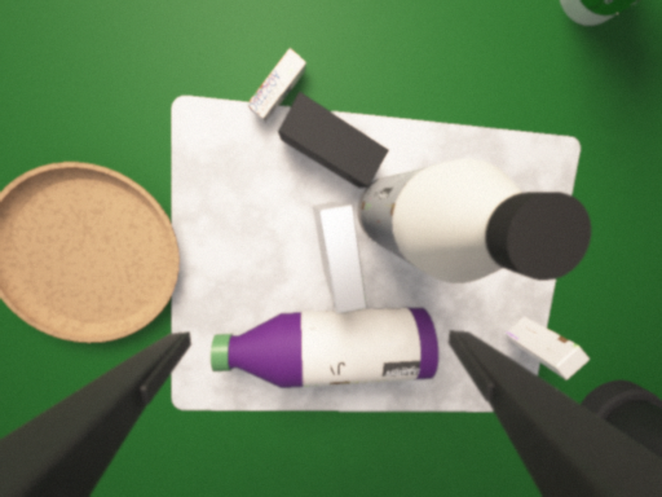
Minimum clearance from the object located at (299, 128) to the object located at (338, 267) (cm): 2.2 centimeters
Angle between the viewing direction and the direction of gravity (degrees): 11 degrees
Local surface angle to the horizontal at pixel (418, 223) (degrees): 63 degrees
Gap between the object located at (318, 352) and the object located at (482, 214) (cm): 5.0 centimeters
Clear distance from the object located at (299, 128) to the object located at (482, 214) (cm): 0.5 centimeters
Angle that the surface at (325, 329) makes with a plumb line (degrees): 37 degrees
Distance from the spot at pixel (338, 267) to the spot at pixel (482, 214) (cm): 8.3 centimeters
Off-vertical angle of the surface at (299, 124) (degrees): 90 degrees
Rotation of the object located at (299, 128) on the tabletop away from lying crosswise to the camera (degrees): 30 degrees
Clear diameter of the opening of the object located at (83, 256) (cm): 13.9 centimeters
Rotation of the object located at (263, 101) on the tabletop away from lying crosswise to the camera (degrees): 51 degrees
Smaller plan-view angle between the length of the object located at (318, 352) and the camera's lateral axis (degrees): 0 degrees
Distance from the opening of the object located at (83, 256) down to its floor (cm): 1.0 centimeters
